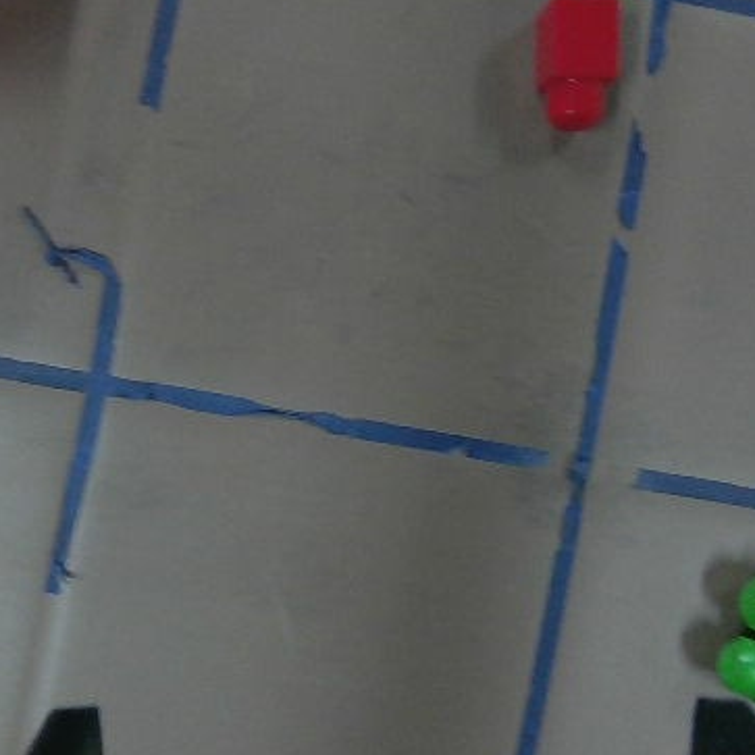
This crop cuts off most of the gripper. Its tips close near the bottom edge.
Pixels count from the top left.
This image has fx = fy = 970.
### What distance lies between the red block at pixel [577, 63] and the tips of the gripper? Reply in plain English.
The gap from the gripper tips to the red block at pixel [577, 63] is around 362 mm.

